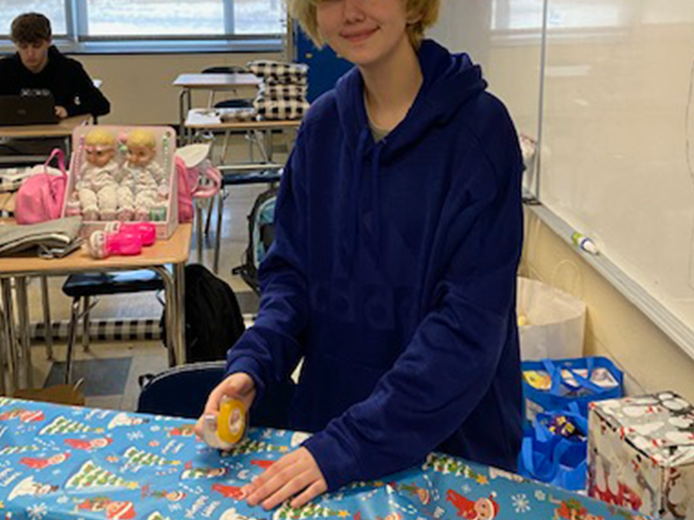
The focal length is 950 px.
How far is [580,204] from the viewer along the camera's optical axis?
257cm

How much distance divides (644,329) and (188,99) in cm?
541

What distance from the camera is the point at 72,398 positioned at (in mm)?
2617

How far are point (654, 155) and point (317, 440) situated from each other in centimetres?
125

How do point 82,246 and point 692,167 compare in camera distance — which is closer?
point 692,167

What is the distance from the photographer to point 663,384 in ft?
6.74

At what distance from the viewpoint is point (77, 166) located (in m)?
2.68

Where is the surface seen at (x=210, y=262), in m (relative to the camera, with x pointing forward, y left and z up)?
(4.83, 0.70, -0.01)

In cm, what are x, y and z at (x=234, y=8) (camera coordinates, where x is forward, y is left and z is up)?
(844, 101, 226)

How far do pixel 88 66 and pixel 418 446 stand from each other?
24.4 feet

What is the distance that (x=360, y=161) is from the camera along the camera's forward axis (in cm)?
131

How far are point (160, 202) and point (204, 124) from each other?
215 centimetres

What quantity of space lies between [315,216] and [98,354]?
257cm

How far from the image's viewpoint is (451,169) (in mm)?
1258

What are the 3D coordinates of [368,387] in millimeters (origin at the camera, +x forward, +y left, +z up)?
(1367, -30, -184)

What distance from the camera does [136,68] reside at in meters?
8.03

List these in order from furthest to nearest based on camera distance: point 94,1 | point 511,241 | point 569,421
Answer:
point 94,1 > point 569,421 > point 511,241

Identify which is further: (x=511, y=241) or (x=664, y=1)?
(x=664, y=1)

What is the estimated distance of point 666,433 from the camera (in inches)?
68.9

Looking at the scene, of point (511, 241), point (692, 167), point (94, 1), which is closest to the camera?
point (511, 241)

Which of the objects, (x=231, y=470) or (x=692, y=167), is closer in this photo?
(x=231, y=470)

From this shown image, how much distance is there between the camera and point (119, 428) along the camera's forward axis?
3.82ft

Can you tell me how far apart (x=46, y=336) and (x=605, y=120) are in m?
2.36
